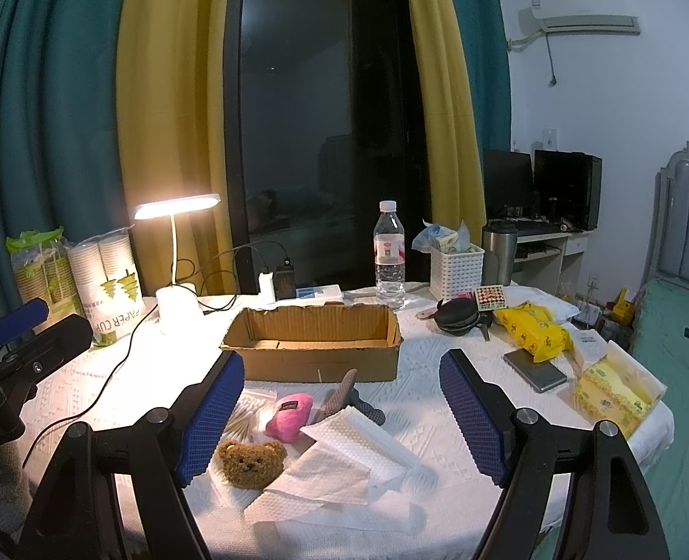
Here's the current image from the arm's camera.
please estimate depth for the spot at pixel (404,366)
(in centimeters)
47.0 centimeters.
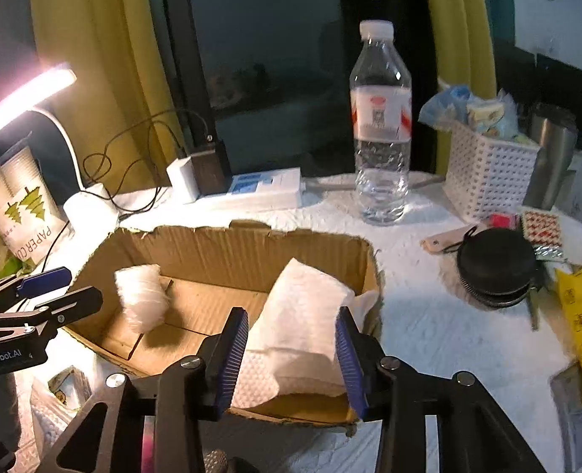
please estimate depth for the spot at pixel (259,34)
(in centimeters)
56.8 centimeters.
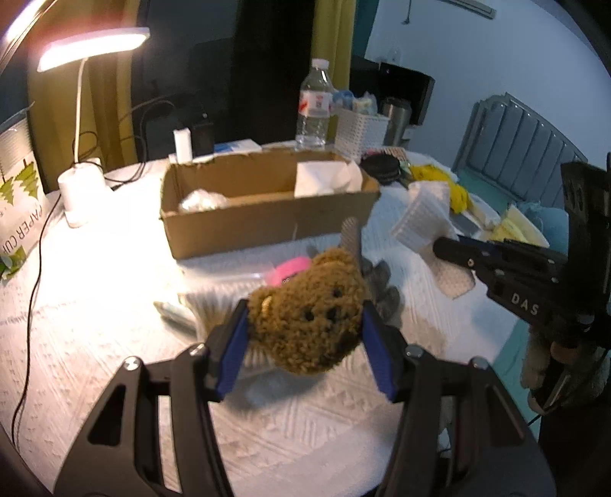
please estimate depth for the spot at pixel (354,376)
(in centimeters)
17.5 centimeters.
